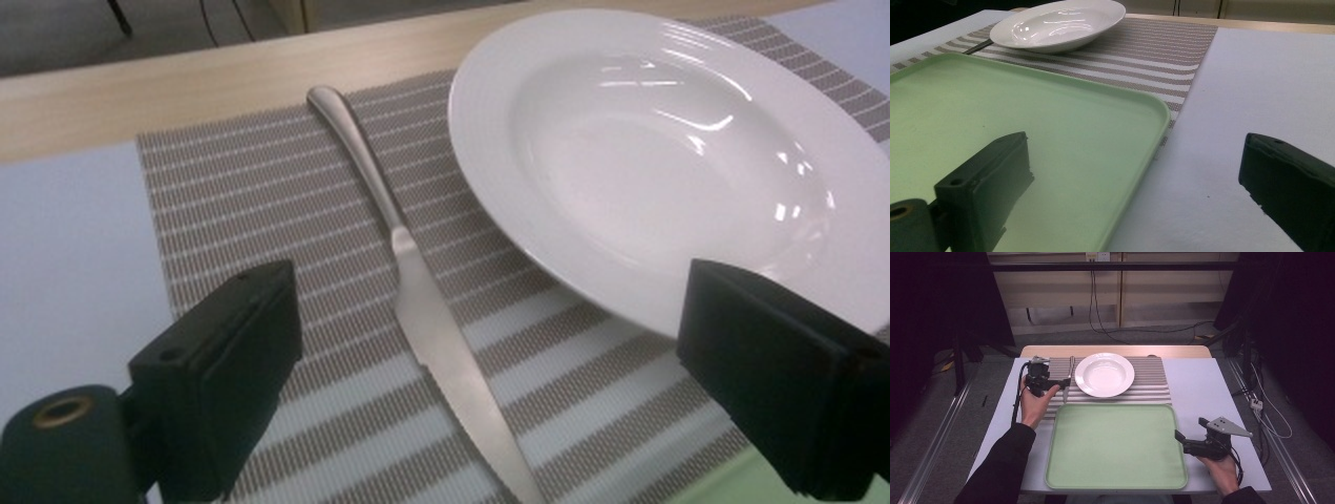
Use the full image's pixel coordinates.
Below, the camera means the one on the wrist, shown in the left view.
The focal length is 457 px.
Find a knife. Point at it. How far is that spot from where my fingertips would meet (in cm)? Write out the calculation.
Where the fingertips would meet: pixel (483, 282), depth ~ 11.4 cm
Knife: pixel (420, 305), depth ~ 18.3 cm
Ahead = object depth - fingertip depth = 18.3 - 11.4 = 6.9 cm
Right of the fingertips ~ -1.9 cm
Down from the fingertips ~ 1.4 cm
Straight-line distance = sqrt(ahead**2 + right**2 + down**2) = sqrt(6.9**2 + (-1.9)**2 + 1.4**2) = 7.3 cm
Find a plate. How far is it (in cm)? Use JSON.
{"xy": [649, 158], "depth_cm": 24.3}
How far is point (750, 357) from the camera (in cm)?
7.6
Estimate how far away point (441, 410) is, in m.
0.16
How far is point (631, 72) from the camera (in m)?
0.26
